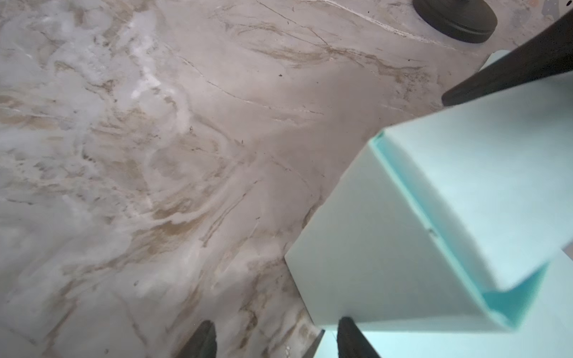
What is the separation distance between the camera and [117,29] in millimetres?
211

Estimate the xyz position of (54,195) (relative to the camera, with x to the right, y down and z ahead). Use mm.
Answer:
(-133, 9, 132)

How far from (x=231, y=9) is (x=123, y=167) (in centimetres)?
19.9

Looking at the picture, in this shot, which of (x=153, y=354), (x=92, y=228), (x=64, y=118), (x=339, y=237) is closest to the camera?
(x=339, y=237)

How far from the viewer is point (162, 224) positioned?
13.7cm

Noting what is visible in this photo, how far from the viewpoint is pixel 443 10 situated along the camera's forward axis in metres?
0.335

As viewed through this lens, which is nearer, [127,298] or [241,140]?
[127,298]

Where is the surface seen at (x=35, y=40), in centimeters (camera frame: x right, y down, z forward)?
(-19.4, -10.0, 18.6)

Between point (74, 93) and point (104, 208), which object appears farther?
point (74, 93)

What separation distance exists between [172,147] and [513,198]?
0.559 feet

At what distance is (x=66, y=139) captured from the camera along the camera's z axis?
150mm

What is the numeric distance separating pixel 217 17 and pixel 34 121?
0.587ft

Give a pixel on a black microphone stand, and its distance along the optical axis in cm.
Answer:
(457, 14), 33.6 cm

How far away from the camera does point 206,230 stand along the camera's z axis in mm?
140

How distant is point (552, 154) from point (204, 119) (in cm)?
18.0

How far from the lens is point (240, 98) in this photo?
0.201m

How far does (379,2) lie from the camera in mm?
344

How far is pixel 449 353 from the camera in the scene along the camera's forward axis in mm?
135
